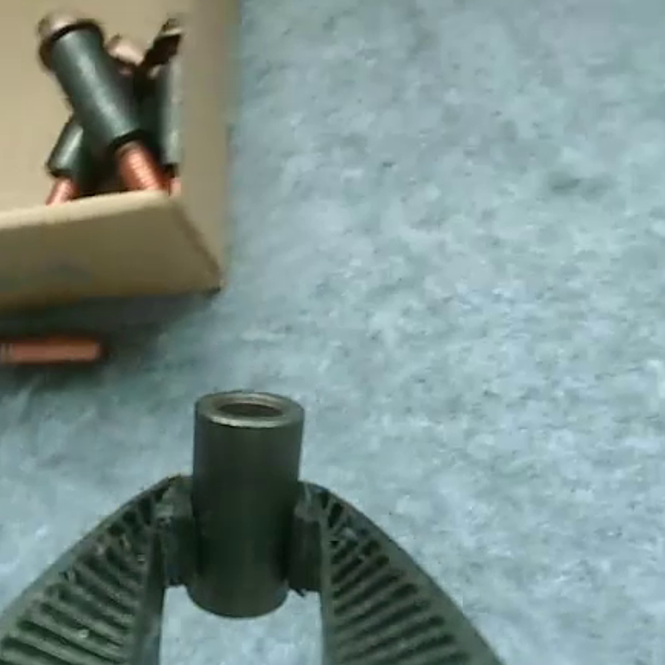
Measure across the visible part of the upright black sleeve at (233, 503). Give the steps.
Real size ≈ 1.7 cm
Opposite edges: (192, 502), (294, 506)
Size in pixels = √((294 - 192)² + (506 - 502)²) = 102 px
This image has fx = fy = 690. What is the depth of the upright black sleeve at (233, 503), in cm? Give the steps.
Distance from the camera = focal length · real size / size in pixels = 690 · 1.7 / 102 = 11.5 cm
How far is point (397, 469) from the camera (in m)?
0.18
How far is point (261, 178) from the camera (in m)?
0.21
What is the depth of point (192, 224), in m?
0.17
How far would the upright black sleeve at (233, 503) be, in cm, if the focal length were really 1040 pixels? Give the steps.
Distance from the camera = focal length · real size / size in pixels = 1040 · 1.7 / 102 = 17.3 cm
